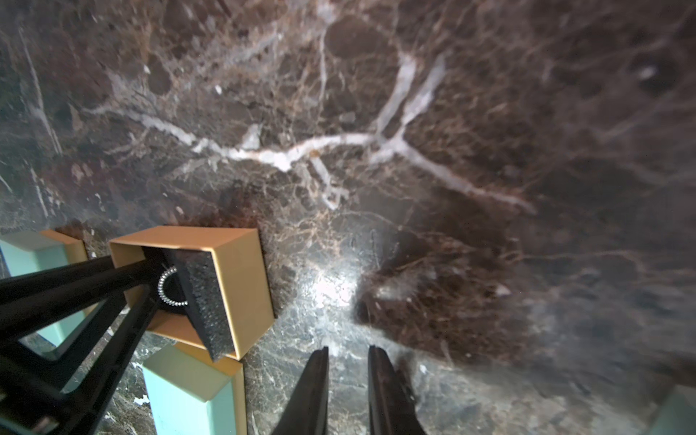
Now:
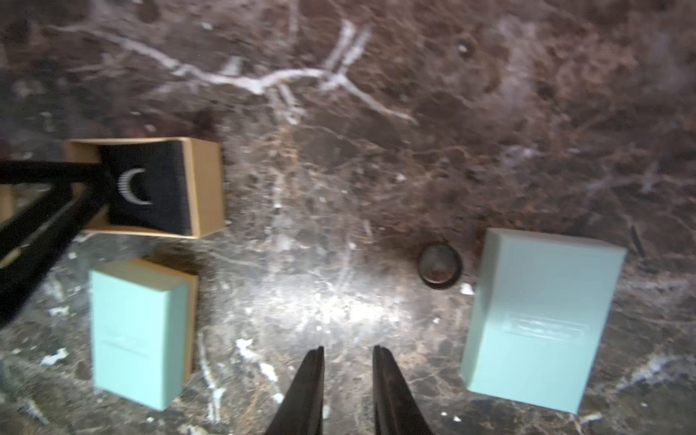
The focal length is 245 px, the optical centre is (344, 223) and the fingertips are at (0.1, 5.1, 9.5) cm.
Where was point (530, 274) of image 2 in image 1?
out of view
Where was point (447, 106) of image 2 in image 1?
[599, 182]
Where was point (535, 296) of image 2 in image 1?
out of view
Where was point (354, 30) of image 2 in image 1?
[418, 68]
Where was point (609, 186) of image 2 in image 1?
out of view
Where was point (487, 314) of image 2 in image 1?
out of view
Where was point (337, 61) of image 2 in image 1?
[392, 118]
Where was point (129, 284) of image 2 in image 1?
[178, 388]
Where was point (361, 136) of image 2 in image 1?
[434, 227]
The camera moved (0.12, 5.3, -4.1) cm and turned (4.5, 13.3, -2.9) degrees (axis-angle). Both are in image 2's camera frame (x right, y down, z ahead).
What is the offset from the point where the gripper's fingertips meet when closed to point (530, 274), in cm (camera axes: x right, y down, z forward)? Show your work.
In image 1: out of view, so can't triangulate
Depth ≈ 11.3 cm
Right of the camera ≈ 8.6 cm
Down from the camera ≈ 2.2 cm
Offset = (right, down, depth) - fingertips = (8.6, 2.2, 11.3) - (0.1, 5.1, 9.5) = (8.5, -2.9, 1.8) cm
Is that point where the fingertips would close? no
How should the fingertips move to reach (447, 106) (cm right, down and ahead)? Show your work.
In image 1: (599, 182)
Lens distortion: small
Corrected for the turn = (599, 182) rotated by (-4.5, -13.3, 2.9) degrees = (502, 216)
Disparity in y = 216 - 106 = 110 px
Pixels from centre = 216 - 223 = -7 px
Depth = (focal length * move down - pixels from centre * move ahead) / disparity = (245 * 5.3 - (-7) * (-4.1)) / 110 = (1298.5 - 28.7) / 110 = 1269.8 / 110 = 11.5 cm
Right of the camera ≈ 4.8 cm
Down from the camera ≈ -5.1 cm
Offset = (right, down, depth) - fingertips = (4.8, -5.1, 11.5) - (0.1, 5.1, 9.5) = (4.7, -10.2, 2.0) cm
Is that point where the fingertips would close? no
